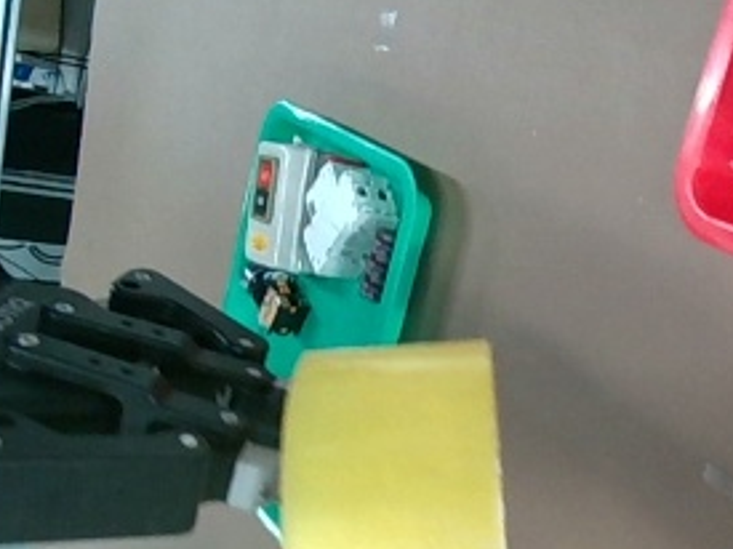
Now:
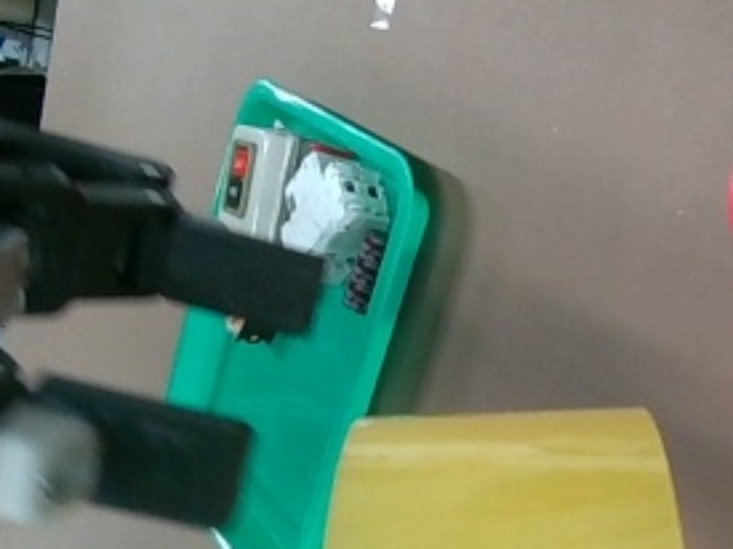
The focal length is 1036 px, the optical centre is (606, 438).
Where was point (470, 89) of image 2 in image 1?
[462, 101]
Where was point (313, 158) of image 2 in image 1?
[329, 168]
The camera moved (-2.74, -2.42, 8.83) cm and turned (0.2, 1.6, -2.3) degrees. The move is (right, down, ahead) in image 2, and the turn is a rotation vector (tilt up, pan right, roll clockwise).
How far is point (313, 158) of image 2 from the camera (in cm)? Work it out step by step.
Same point in image 1: (329, 168)
Lens distortion: small
Without the rotation = (329, 168) rotated by (-0.2, -1.6, 2.3) degrees = (309, 158)
Disparity in x = 309 - 313 = -4 px, too small to triangulate
Depth ≈ 69.1 cm
